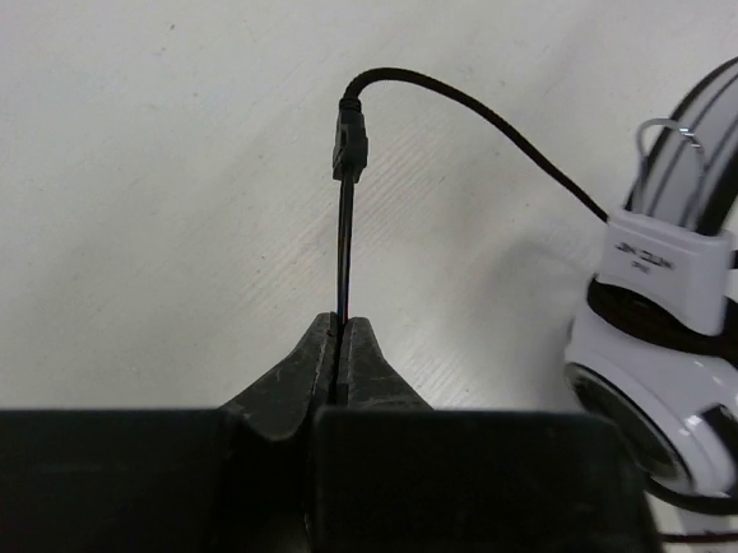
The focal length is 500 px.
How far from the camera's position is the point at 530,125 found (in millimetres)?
326

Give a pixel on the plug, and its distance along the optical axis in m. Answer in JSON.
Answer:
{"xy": [348, 143], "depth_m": 0.145}

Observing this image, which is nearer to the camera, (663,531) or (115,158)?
(115,158)

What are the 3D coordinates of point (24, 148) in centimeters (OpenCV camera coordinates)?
(-20.4, -7.6, 29.0)

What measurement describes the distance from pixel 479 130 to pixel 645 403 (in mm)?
198

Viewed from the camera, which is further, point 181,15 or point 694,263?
point 181,15

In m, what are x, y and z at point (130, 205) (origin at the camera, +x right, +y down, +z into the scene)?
(-0.142, -0.042, 0.294)

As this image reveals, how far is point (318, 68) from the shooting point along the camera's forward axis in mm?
313

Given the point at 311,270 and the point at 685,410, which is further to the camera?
the point at 311,270

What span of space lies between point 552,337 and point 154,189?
0.262m

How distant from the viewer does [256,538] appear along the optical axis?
0.172 ft

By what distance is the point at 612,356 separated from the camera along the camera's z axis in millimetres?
196

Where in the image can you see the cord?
[474, 108]

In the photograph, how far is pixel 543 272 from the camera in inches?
12.60

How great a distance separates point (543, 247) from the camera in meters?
0.321

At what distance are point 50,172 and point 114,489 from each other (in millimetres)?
320

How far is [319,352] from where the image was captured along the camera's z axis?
11.2 centimetres

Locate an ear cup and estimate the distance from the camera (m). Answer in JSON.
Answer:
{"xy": [653, 395], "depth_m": 0.184}

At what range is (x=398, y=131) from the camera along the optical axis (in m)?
0.316

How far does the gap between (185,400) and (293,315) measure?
0.080 metres
